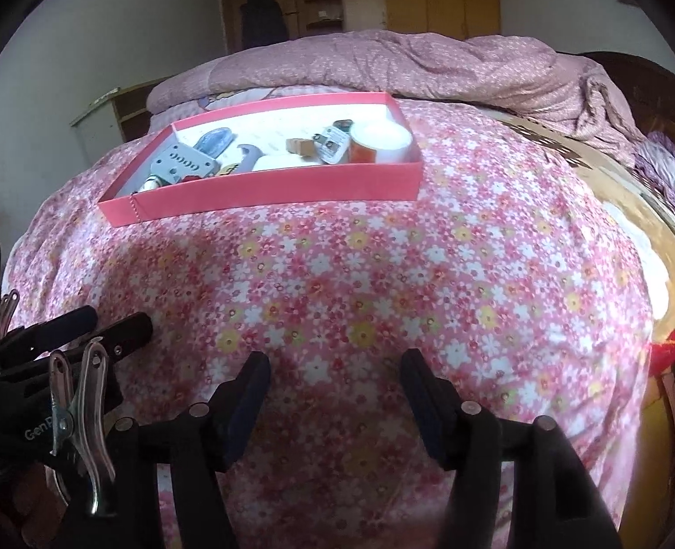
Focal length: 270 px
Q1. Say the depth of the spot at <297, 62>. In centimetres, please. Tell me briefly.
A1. Approximately 60.0 cm.

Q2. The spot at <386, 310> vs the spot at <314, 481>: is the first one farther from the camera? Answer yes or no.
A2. yes

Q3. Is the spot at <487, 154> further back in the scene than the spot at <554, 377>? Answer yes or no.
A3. yes

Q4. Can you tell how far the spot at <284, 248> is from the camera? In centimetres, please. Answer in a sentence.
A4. It's roughly 16.7 cm from the lens.

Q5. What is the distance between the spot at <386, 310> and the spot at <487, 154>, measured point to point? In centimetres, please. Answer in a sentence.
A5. I'd say 18.6 cm.

